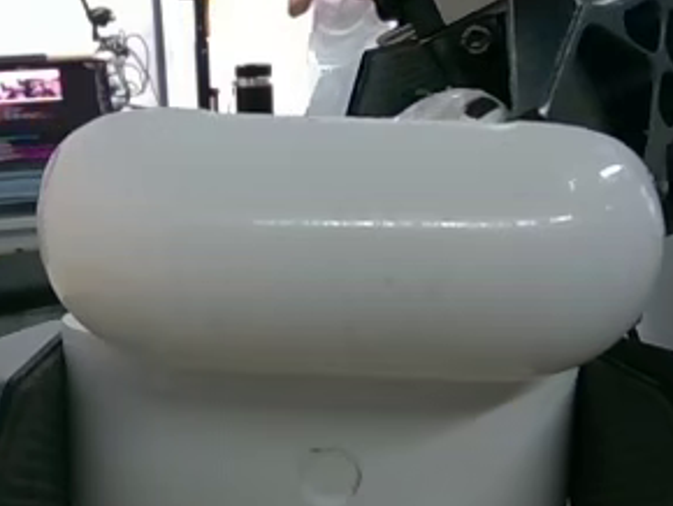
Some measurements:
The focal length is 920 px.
**I want to know how far the spot at pixel [351, 251] is from the camera.
Options: 5cm | 12cm | 7cm**
7cm

**I want to know how far the spot at pixel [170, 347] is from the camera.
Options: 5cm | 4cm | 8cm**
8cm

**I want to know how far the spot at pixel [439, 330] is from the camera.
Options: 5cm | 13cm | 3cm | 8cm**
8cm

